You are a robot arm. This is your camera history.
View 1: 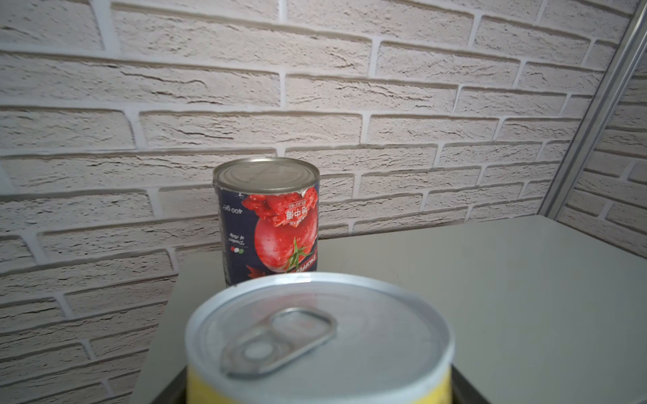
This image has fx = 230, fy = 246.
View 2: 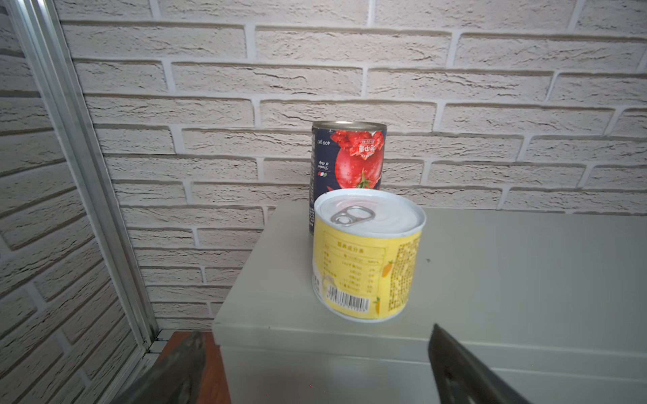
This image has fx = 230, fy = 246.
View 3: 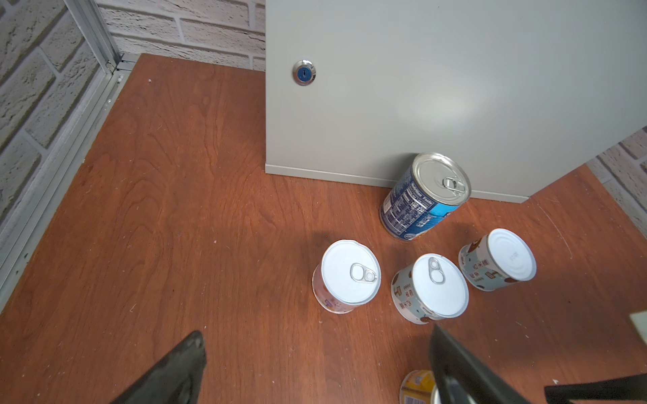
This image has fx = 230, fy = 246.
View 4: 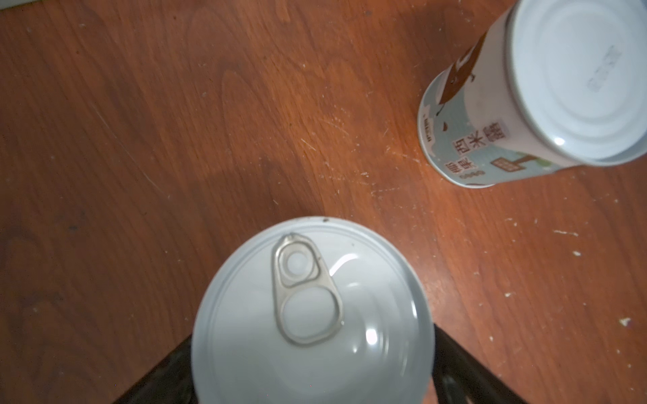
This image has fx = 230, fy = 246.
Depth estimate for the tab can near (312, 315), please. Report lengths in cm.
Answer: roughly 7.3cm
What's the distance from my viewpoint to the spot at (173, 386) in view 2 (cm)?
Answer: roughly 7.2cm
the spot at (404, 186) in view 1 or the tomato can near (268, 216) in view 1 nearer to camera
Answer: the tomato can near (268, 216) in view 1
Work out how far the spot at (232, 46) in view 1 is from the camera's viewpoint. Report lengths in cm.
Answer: roughly 27.5cm
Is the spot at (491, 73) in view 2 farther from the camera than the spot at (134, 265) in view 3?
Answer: yes
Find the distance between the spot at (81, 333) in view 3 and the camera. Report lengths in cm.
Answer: roughly 24.9cm
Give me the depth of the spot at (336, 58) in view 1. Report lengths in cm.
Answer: roughly 31.5cm
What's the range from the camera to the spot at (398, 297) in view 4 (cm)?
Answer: roughly 7.5cm
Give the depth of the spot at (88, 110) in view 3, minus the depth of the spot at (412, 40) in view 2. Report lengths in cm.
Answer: 8.2cm
